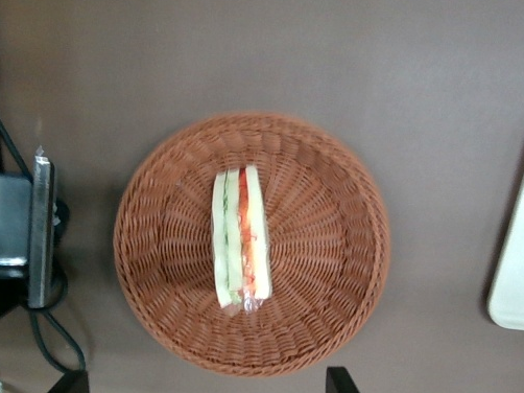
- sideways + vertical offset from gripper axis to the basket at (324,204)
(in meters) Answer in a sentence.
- Move the gripper 0.085m to the right and 0.043m up.
